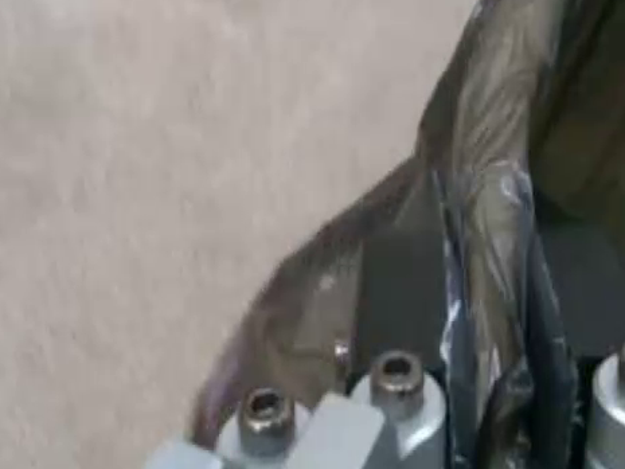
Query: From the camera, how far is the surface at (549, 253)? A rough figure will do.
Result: 4 in or so.
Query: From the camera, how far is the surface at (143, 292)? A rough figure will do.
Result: 14 in or so.
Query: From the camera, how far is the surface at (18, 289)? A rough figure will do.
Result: 13 in or so.
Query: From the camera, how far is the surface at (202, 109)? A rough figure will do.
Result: 16 in or so.
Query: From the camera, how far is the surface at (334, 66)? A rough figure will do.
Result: 18 in or so.
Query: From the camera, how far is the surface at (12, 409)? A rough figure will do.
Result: 12 in or so.
